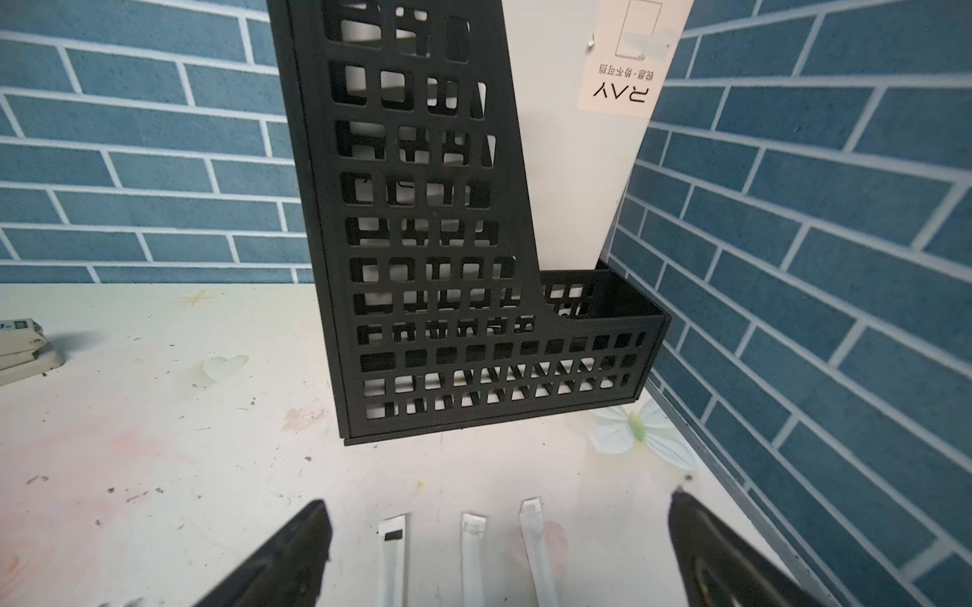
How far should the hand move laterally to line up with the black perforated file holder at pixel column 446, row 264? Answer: 1.2 in to the left
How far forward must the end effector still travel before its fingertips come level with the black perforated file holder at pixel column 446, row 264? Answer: Approximately 5.8 in
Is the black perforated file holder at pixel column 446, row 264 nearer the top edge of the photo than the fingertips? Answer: Yes
